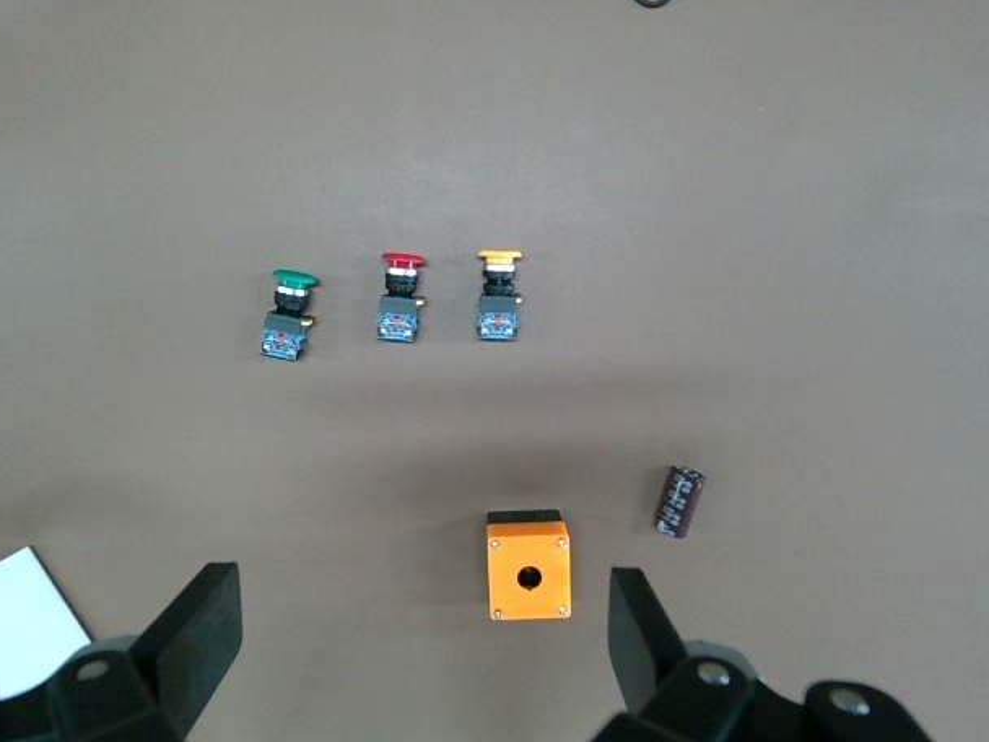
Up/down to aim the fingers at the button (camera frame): Up.
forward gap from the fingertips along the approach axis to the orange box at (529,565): 0.37 m.
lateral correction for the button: Left.
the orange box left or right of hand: Right.
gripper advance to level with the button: 0.41 m.
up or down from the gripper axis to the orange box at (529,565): Down.
